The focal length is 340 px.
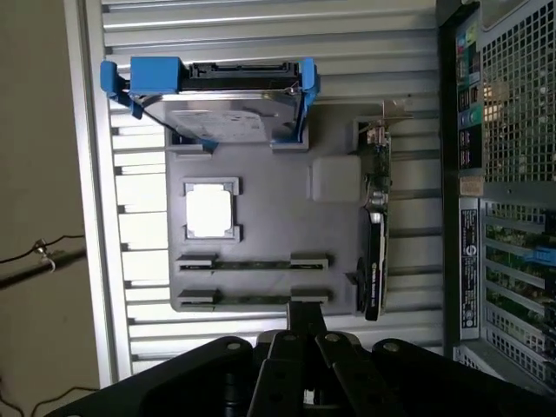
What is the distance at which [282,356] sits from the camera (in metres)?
0.095

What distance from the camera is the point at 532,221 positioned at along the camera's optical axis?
243mm

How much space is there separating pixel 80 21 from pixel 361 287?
14.83 inches

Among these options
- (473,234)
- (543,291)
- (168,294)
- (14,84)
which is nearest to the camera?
(543,291)

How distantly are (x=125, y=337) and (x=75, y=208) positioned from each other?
1.046 m

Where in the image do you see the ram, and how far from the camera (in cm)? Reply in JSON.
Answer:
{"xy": [253, 299], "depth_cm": 34.6}

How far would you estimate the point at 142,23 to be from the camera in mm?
340

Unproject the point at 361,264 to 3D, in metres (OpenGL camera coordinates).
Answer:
(0.074, -0.046, -0.299)

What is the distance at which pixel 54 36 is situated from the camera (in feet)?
3.931

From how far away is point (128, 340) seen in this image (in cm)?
36.4

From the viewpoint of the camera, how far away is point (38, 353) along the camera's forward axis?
4.176ft

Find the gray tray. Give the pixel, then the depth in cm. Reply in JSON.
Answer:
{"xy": [260, 217], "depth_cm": 34.2}

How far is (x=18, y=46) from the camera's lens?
120.8 cm

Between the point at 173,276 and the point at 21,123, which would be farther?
the point at 21,123

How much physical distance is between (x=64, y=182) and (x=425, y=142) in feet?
4.176

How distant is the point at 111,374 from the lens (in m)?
0.365

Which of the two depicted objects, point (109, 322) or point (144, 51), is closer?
point (144, 51)

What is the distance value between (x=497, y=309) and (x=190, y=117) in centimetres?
31.2

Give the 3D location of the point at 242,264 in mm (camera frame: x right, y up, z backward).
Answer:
(-35, -52, -343)
